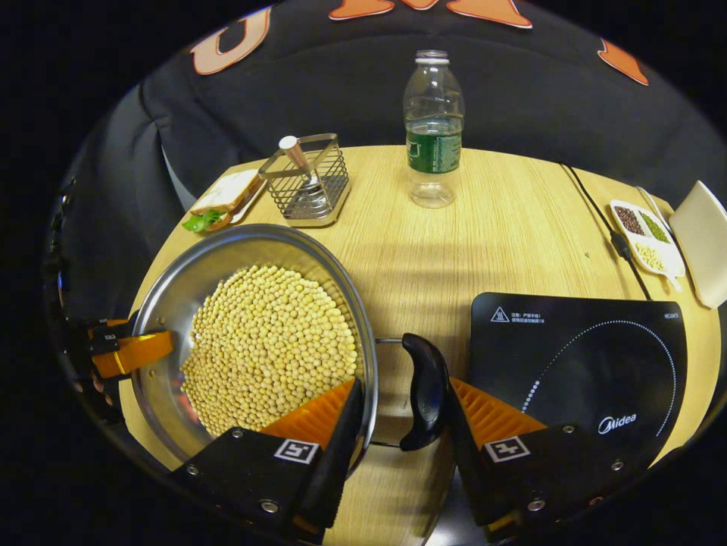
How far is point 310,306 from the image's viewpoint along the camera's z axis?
19.6 centimetres

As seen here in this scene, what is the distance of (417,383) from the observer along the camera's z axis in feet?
0.380

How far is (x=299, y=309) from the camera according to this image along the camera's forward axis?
0.197m

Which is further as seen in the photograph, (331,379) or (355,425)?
(331,379)

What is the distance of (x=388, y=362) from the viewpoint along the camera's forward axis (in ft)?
0.625

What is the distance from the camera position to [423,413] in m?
0.104

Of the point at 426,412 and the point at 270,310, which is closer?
the point at 426,412

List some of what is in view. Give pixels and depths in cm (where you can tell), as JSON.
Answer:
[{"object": "steel pot", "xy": [231, 240], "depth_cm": 19.9}, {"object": "wire basket", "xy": [307, 183]}, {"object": "white plate", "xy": [708, 243]}, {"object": "plastic bottle", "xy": [434, 129]}, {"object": "black induction cooktop", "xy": [579, 356]}]

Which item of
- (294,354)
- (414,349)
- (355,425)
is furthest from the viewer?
(294,354)

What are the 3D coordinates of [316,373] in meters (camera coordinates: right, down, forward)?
(-0.036, 0.082, 0.160)

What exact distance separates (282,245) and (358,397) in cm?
14.5

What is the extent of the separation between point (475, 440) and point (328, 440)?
5.8 cm

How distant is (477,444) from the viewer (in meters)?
0.060

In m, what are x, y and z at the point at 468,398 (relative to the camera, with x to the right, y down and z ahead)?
(0.053, 0.075, 0.102)

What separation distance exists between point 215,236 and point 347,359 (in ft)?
0.564

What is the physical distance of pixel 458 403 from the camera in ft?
0.323

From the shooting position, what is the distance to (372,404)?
4.22 inches

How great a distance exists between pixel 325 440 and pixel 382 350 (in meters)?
0.128
